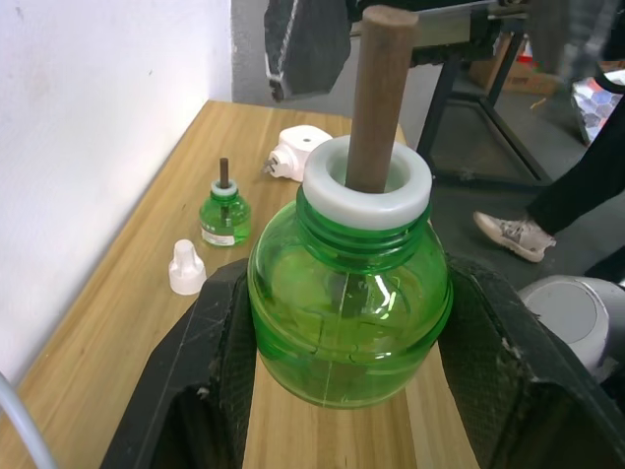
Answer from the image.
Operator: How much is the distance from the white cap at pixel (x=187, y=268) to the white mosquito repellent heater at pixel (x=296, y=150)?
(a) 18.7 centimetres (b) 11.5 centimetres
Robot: (a)
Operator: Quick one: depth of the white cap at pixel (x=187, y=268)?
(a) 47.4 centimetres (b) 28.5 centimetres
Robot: (b)
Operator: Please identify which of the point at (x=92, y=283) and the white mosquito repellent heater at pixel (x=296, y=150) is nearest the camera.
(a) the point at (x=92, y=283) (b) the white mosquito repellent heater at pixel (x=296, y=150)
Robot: (a)
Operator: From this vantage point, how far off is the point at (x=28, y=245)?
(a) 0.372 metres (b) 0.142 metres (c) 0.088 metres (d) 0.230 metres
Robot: (d)
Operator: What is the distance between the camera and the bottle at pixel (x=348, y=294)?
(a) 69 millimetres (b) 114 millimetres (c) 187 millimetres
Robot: (a)
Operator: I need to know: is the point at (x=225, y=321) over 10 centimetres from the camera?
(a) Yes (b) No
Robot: (b)
